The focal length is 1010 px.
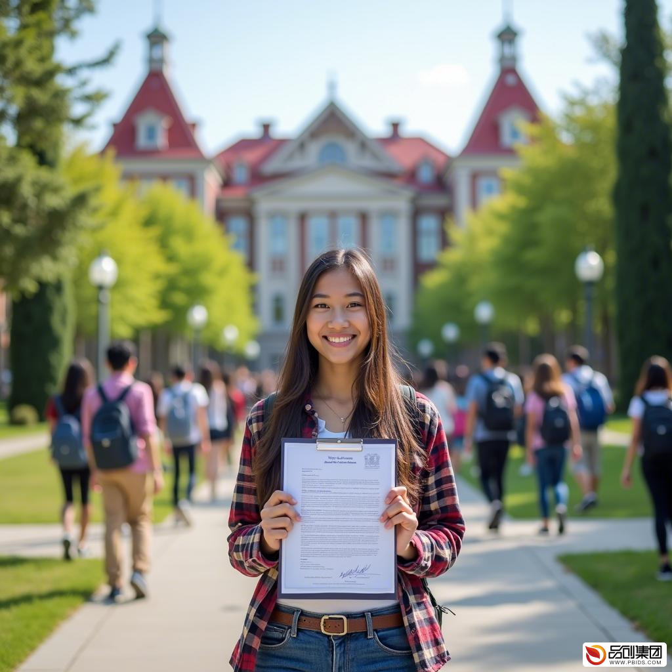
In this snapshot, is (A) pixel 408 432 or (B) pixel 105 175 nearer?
(A) pixel 408 432

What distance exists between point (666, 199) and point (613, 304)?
506 cm

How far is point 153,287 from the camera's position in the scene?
1613 inches

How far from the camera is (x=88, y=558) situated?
9.40 meters

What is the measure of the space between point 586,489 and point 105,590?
6.59 m

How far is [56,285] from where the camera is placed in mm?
31422

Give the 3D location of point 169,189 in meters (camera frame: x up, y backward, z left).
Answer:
(7.59, -52.31, 8.64)

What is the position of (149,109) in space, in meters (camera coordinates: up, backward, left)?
(15.12, -67.31, 12.44)

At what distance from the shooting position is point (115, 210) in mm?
37688

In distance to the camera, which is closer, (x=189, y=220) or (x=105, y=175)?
(x=105, y=175)

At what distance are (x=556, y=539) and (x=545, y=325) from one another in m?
33.5

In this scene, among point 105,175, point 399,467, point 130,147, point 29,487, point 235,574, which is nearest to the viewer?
point 399,467

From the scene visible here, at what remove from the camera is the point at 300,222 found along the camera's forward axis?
71.4 m

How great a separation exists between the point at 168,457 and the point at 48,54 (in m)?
8.72

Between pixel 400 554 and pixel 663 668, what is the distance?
3.49 meters

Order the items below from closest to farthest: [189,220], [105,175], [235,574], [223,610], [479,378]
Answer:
[223,610]
[235,574]
[479,378]
[105,175]
[189,220]

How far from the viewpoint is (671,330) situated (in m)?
28.9

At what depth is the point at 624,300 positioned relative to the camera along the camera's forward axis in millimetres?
29453

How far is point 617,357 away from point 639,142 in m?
6.46

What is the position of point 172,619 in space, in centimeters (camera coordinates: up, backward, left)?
(-193, -686, 111)

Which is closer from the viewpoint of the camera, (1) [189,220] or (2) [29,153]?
(2) [29,153]

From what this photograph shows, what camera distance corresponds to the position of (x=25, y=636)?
625 centimetres

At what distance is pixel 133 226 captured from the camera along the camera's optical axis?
41281 mm
